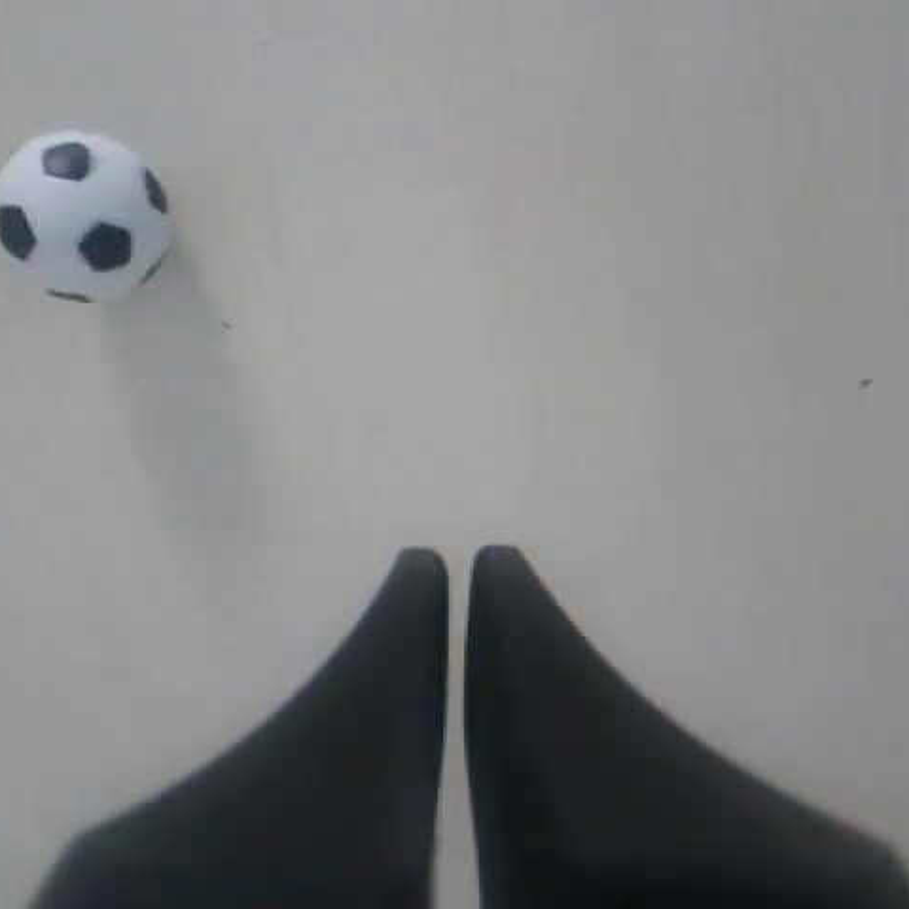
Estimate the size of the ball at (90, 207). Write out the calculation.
Physical size ≈ 3.3 cm
Endpoints: (24, 274), (140, 157)
Size in the image = √((140 - 24)² + (274 - 157)²) = 165 px
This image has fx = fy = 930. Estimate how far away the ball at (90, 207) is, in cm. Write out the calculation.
Depth = focal length · physical size / size in the image = 930 · 3.3 / 165 = 18.6 cm
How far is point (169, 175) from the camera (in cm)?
20.8
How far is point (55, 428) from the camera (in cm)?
23.5
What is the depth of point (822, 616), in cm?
20.4
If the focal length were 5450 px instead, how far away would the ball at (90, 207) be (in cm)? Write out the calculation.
Depth = focal length · physical size / size in the image = 5450 · 3.3 / 165 = 109.0 cm
